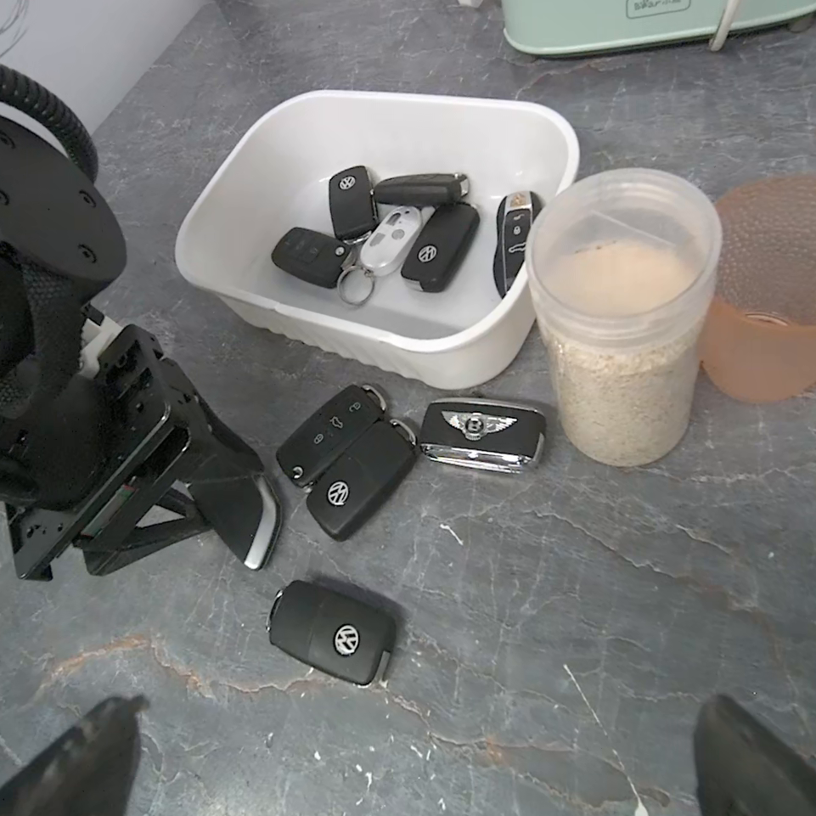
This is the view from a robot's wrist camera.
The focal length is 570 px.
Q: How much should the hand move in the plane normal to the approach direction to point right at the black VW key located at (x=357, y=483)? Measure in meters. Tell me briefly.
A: You'd move 0.034 metres left and 0.096 metres down.
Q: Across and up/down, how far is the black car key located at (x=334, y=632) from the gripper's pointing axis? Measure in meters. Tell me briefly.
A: You'd move 0.041 metres left and 0.135 metres down.
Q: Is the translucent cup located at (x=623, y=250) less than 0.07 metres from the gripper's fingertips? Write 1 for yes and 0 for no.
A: 0
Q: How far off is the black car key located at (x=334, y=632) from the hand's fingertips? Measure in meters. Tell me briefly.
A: Estimated at 0.194 metres.
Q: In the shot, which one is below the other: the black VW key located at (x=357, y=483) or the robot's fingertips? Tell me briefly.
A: In the shot, the robot's fingertips are below the black VW key located at (x=357, y=483).
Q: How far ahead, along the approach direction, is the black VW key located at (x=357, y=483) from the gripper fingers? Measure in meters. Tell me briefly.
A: Something like 0.193 metres.
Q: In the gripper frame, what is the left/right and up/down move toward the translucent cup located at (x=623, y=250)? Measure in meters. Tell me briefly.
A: Go 0.071 metres right and 0.038 metres up.
